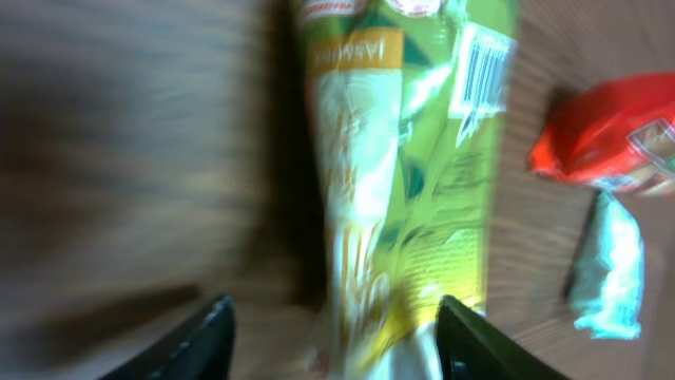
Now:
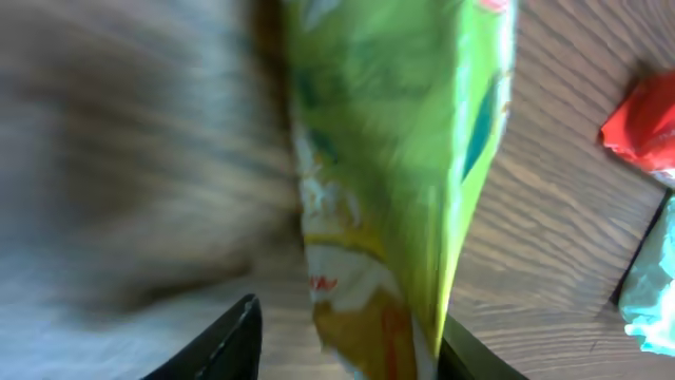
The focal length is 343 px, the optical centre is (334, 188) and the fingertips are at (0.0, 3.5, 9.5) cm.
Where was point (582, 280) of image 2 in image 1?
[535, 287]
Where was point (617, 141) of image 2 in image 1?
[546, 164]
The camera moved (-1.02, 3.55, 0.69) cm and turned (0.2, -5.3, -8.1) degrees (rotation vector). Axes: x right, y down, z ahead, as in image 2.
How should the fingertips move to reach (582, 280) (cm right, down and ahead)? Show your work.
Same point in image 1: (535, 287)
Lens distortion: small
Corrected for the turn = (535, 287) rotated by (-0.2, 5.3, 8.1) degrees = (563, 326)
Parallax in y = 326 − 280 = 46 px
Pixels from centre = 326 − 188 = 138 px
Depth = (focal length × move down − pixels from centre × move ahead) / parallax = (343 × 3.55 − 138 × 0.69) / 46 = (1217.65 − 95.22) / 46 = 1122.43 / 46 = 24.4 cm
Right of the camera ≈ 17.9 cm
Down from the camera ≈ 6.6 cm
From the fingertips = (right, down, depth) − fingertips = (17.9, 6.6, 24.4) − (0.0, 3.5, 9.5) = (17.9, 3.1, 14.9) cm
Would the fingertips close on that exact spot? no
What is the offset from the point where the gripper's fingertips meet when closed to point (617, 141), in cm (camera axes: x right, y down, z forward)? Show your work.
Same point in image 1: (546, 164)
Lens distortion: small
Corrected for the turn = (546, 164) rotated by (-0.2, 5.3, 8.1) degrees = (594, 198)
Parallax in y = 198 − 141 = 57 px
Pixels from centre = 198 − 188 = 10 px
Depth = (focal length × move down − pixels from centre × move ahead) / parallax = (343 × 3.55 − 10 × 0.69) / 57 = (1217.65 − 6.9) / 57 = 1210.75 / 57 = 21.2 cm
Right of the camera ≈ 17.7 cm
Down from the camera ≈ -2.9 cm
From the fingertips = (right, down, depth) − fingertips = (17.7, -2.9, 21.2) − (0.0, 3.5, 9.5) = (17.7, -6.4, 11.7) cm
Would the fingertips close on that exact spot? no
